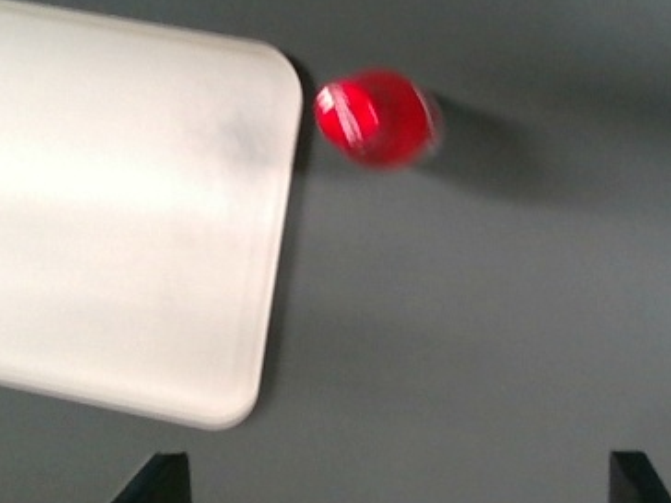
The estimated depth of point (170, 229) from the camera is 50.7 centimetres.
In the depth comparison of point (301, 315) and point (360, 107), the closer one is point (360, 107).
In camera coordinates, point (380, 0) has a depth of 45.3 centimetres.
